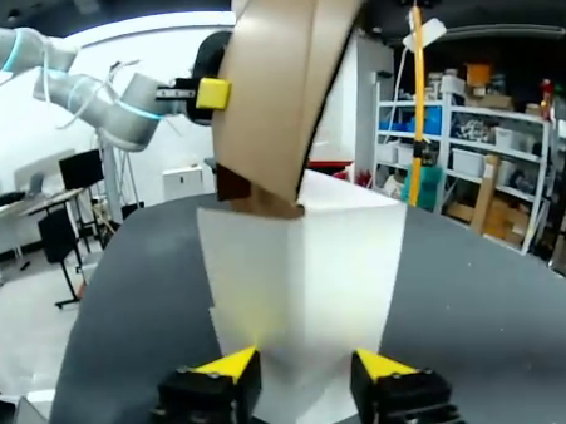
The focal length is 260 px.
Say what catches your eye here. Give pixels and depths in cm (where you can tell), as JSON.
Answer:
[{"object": "table", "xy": [512, 340], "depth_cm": 16.1}, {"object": "white panel", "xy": [304, 280], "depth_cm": 8.7}, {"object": "box", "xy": [290, 65]}]

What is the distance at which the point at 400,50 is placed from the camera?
123.93 inches

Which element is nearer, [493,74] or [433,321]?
[433,321]

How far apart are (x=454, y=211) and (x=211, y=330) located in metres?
2.960

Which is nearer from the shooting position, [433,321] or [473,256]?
[433,321]

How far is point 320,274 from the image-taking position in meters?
0.089

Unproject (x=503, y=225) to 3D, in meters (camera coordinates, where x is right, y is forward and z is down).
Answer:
(2.087, 1.853, 0.039)

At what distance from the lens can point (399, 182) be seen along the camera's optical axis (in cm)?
312.0

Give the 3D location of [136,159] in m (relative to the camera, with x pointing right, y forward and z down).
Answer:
(-1.687, 2.659, -0.648)

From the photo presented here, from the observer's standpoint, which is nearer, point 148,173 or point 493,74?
point 493,74

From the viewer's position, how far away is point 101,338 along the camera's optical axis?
189 millimetres

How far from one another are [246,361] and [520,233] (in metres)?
2.747

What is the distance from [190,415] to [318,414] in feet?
0.301

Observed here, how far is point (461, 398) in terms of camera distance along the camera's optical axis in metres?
0.120

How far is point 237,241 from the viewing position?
103 mm

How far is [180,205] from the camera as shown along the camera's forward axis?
657 mm

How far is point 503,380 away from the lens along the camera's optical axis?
121 mm

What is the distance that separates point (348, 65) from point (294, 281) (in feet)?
13.086
